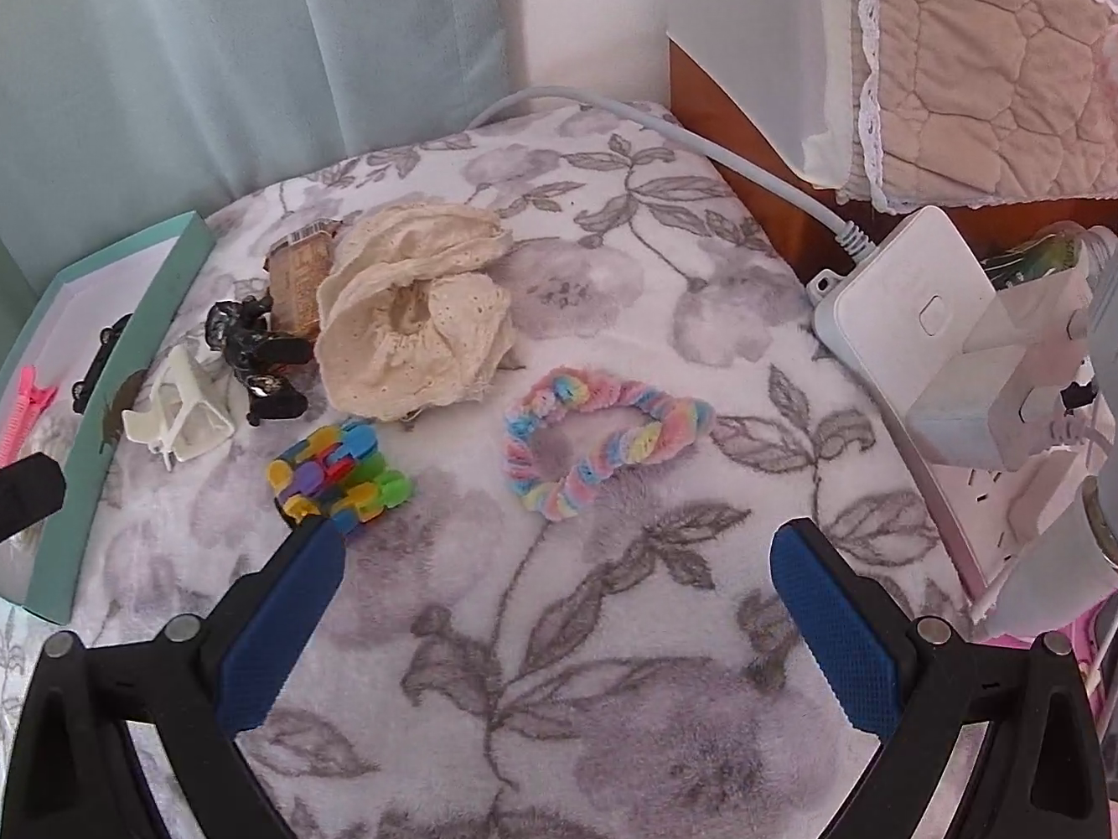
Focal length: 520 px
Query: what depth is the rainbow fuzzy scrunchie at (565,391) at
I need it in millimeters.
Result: 173 mm.
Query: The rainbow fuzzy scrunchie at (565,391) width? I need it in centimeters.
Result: 6 cm.
